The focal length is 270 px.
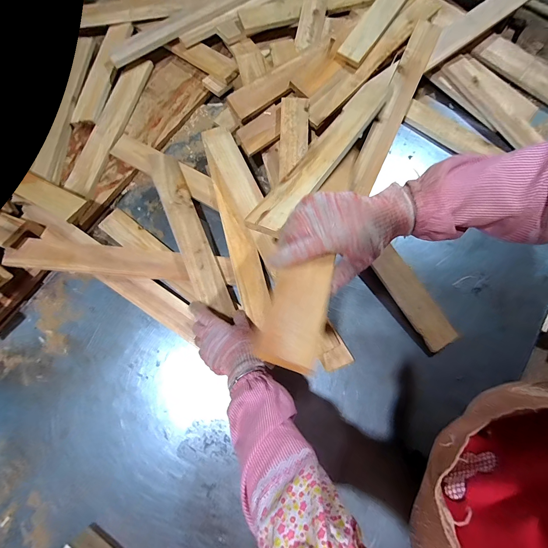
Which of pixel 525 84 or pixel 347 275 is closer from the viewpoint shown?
pixel 347 275

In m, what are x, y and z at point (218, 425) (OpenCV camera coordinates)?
(-0.108, 0.292, 0.528)

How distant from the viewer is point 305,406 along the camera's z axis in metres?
0.530

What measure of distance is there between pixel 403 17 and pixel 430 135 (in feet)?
0.932

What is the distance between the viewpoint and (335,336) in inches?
21.30

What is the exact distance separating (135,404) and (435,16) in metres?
1.121

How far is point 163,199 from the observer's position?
1.858ft

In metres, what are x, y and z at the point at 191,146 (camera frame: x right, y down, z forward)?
(-0.202, -0.311, 0.670)

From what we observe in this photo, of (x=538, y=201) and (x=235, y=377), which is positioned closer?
(x=538, y=201)

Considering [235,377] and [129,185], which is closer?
[235,377]

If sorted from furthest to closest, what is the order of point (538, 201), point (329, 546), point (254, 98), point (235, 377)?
point (254, 98)
point (235, 377)
point (538, 201)
point (329, 546)

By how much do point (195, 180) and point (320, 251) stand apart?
41.2cm

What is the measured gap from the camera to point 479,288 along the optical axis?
0.571 m

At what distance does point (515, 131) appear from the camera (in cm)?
62.8

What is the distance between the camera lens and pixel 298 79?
1.997 feet

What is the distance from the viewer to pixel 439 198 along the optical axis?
303 mm

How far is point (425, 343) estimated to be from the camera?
54.0 cm

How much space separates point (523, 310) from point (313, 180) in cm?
52.4

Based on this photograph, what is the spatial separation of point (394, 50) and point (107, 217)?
755 mm

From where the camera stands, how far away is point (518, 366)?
1.814 feet

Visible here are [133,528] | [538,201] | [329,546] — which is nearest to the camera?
[329,546]

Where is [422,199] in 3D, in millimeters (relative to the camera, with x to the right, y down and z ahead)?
(166, -83, 306)

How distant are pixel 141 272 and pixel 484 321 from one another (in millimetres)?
708
